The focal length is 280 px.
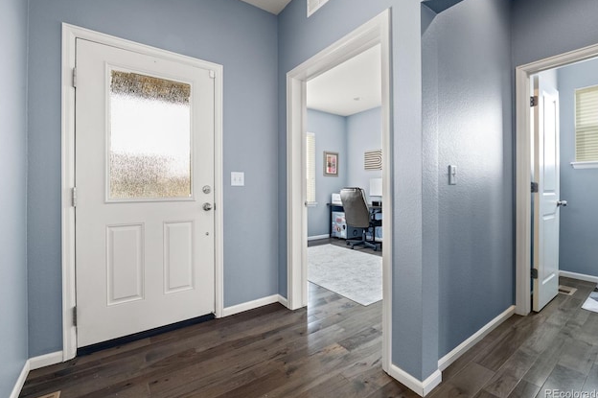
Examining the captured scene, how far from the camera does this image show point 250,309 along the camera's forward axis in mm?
2468

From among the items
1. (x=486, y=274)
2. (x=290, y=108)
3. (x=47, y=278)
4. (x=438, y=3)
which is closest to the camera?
(x=438, y=3)

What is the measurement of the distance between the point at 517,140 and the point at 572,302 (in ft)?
5.27

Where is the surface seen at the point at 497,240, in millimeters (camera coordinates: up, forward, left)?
(-317, 2137, -1532)

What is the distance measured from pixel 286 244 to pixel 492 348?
5.44ft

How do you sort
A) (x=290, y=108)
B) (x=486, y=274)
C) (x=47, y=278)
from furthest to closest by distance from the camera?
1. (x=290, y=108)
2. (x=486, y=274)
3. (x=47, y=278)

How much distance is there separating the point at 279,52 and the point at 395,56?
142 centimetres

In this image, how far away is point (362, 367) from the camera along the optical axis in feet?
5.42

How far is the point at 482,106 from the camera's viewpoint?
6.45 feet

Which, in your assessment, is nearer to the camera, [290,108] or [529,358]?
[529,358]

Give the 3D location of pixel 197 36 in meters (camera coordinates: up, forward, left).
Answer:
(1.28, 2.20, 0.80)

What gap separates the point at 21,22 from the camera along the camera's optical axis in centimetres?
151

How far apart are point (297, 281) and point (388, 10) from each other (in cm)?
208

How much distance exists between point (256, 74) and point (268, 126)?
18.2 inches

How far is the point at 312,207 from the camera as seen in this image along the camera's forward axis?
586cm

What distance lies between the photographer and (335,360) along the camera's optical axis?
67.9 inches

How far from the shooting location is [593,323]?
2146 mm

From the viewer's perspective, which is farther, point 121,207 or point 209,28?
point 209,28

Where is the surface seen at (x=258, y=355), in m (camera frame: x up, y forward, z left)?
(-1.00, 1.78, 0.26)

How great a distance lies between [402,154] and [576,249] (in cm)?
323

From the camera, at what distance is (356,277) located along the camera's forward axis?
3.33 m

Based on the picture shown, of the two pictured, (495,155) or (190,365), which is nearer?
(190,365)

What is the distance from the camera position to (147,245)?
6.56 feet
